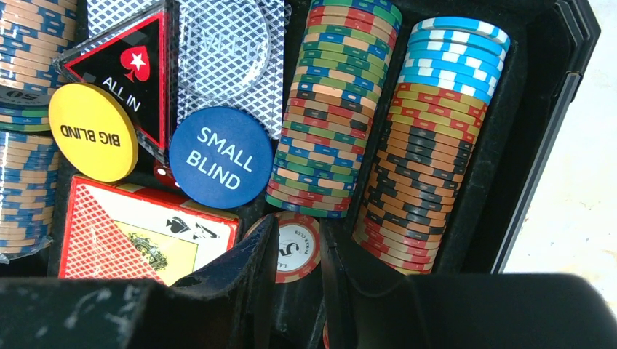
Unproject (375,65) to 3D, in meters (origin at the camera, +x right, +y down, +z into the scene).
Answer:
(0.027, -0.045, 0.126)

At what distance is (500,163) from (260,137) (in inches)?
4.19

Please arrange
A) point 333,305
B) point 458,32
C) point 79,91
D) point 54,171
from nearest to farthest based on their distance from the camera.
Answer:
point 333,305, point 458,32, point 79,91, point 54,171

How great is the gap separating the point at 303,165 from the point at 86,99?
10.2 centimetres

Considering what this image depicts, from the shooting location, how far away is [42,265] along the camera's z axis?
0.577 feet

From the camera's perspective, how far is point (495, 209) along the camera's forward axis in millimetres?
132

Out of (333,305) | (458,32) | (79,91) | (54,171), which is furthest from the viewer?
(54,171)

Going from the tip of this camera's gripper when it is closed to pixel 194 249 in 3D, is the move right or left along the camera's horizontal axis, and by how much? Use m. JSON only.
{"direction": "left", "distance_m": 0.054}

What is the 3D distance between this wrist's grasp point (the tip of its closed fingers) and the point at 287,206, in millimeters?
16

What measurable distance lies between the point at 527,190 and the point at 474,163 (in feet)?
0.075

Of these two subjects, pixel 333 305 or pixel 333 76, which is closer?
pixel 333 305

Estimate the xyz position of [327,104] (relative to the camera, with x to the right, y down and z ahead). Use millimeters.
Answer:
(8, -29, 126)

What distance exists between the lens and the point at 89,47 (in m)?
0.138

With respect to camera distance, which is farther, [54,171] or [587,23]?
[54,171]

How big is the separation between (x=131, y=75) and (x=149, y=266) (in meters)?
0.095

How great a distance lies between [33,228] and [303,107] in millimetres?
152

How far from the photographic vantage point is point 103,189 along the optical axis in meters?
0.158

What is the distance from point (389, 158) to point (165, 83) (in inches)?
4.05

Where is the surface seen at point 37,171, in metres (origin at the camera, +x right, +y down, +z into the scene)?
(-0.134, -0.003, 0.153)

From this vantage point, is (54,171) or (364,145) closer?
(364,145)

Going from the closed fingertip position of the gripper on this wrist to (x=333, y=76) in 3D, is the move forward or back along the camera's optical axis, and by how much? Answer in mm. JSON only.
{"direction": "back", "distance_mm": 25}

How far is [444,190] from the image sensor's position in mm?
129

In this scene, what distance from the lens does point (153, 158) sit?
0.518ft

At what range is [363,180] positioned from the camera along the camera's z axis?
0.489 feet

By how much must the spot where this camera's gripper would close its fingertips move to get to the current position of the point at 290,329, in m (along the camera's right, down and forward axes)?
(-0.006, 0.064, 0.025)

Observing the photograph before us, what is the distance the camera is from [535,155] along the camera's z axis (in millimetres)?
119

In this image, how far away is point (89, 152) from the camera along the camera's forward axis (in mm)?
151
